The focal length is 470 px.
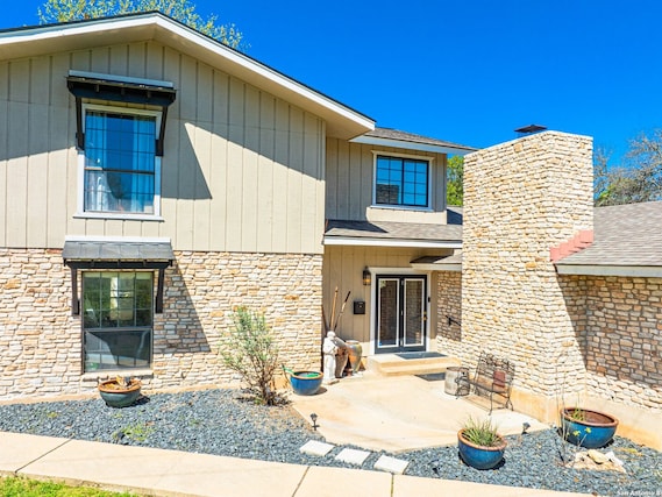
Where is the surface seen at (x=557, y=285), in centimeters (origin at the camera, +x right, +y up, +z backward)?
(423, -69, -858)

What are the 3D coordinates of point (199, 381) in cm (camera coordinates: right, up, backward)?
(-277, -280, -994)

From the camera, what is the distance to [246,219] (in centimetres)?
1022

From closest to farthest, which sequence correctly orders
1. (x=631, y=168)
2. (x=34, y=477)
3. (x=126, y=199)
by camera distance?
(x=34, y=477), (x=126, y=199), (x=631, y=168)

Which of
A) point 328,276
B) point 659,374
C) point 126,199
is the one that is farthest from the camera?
point 328,276

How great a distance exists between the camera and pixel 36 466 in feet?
20.0

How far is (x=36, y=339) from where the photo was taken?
9009 millimetres

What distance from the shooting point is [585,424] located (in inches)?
290

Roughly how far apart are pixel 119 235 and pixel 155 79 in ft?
10.7

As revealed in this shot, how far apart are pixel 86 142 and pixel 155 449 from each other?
19.7 feet

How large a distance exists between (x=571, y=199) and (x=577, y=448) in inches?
174

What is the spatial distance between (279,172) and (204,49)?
9.48 feet

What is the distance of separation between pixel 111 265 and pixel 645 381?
376 inches

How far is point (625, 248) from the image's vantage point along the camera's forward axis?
813cm

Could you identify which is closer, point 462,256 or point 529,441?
point 529,441

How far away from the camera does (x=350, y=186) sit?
1284 centimetres

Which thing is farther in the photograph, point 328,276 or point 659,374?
point 328,276

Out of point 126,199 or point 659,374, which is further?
point 126,199

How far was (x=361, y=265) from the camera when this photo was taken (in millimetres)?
12575

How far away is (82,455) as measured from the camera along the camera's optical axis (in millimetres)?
6468

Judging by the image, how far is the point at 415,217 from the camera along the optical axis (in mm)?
13427

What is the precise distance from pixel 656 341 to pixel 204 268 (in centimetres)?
845

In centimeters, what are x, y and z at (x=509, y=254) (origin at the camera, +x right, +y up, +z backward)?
(368, -12, -955)
